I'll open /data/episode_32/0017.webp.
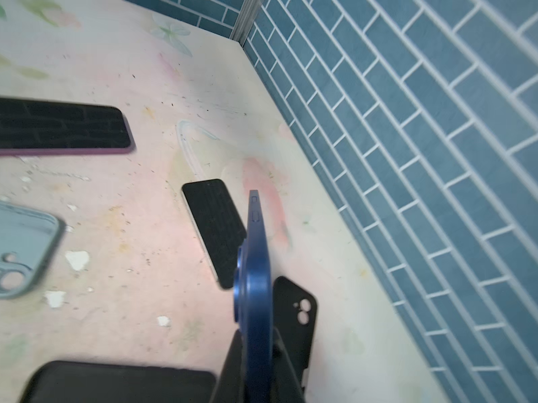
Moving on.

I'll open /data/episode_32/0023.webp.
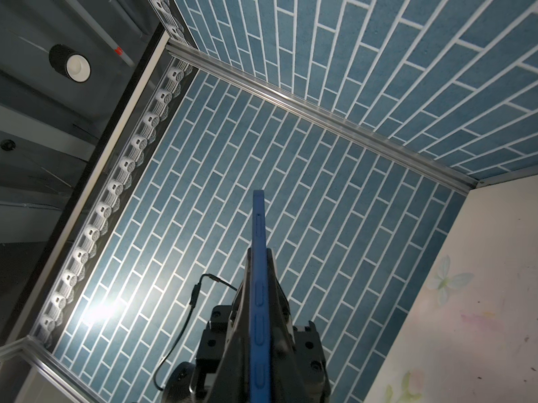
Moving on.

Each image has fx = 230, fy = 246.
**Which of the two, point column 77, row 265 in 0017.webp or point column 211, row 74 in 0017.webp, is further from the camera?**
Point column 211, row 74 in 0017.webp

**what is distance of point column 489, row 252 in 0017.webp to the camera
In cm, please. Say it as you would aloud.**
Thirty-nine centimetres

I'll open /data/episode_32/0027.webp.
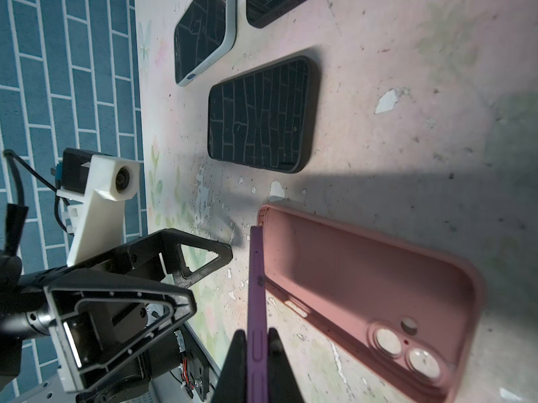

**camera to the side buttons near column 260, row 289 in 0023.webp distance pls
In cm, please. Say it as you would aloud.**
Ten centimetres

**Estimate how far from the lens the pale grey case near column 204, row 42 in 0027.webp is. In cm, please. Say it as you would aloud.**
Twenty-five centimetres

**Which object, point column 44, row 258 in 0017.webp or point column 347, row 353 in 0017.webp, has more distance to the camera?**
Point column 347, row 353 in 0017.webp

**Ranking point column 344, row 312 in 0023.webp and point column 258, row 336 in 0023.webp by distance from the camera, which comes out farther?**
Point column 344, row 312 in 0023.webp

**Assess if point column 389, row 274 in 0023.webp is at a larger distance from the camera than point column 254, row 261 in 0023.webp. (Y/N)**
Y

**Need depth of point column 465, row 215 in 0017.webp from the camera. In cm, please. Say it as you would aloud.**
Forty centimetres

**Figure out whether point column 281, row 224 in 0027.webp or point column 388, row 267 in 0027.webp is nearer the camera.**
Point column 388, row 267 in 0027.webp

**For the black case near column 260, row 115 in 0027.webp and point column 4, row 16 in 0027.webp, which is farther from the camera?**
Point column 4, row 16 in 0027.webp

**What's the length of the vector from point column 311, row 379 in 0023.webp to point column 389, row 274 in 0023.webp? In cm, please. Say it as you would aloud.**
Fifty-seven centimetres

